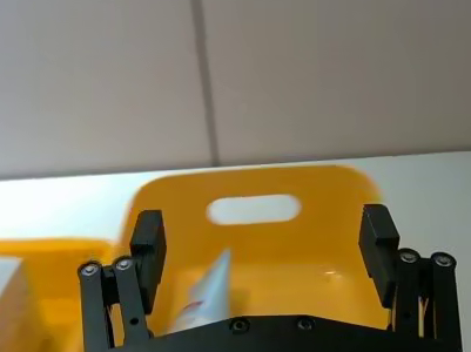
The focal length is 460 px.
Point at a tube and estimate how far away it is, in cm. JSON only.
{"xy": [208, 293], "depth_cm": 36.8}
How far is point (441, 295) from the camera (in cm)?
14.2
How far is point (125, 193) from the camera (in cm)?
56.4
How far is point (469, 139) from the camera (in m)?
0.571
